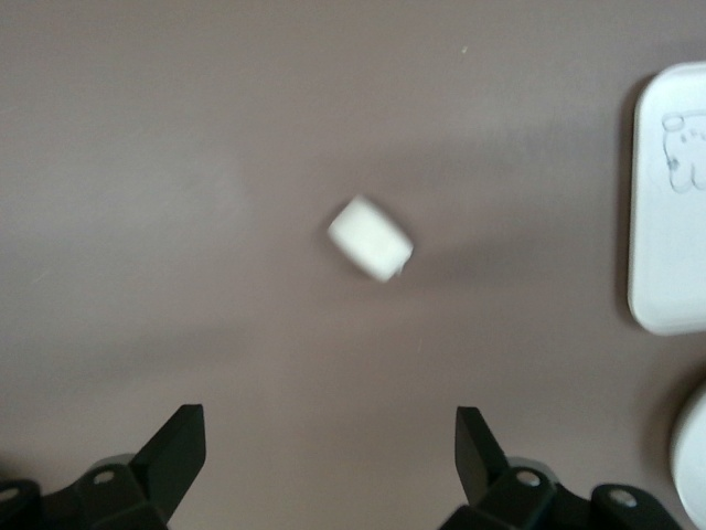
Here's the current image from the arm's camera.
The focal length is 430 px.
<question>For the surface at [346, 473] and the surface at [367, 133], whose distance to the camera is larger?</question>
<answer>the surface at [346, 473]</answer>
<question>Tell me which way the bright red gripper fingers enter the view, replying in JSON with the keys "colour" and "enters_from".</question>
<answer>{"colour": "black, not red", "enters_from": "bottom"}</answer>
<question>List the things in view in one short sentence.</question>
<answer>There is a small white block, a white rounded rectangular object with a drawing, part of a curved white object, and two black gripper fingers.</answer>
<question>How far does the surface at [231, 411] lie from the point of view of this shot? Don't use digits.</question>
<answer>thirty-seven centimetres</answer>
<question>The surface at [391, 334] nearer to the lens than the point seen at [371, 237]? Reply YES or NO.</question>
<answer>NO</answer>
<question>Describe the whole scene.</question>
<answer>A small white block-like object lies on a plain greyish-brown surface, seen from above. At the right edge are a white rounded rectangular object with a line drawing on it and, below that, part of a white object with a curved edge. The two black fingers of a gripper reach in from the bottom of the view.</answer>
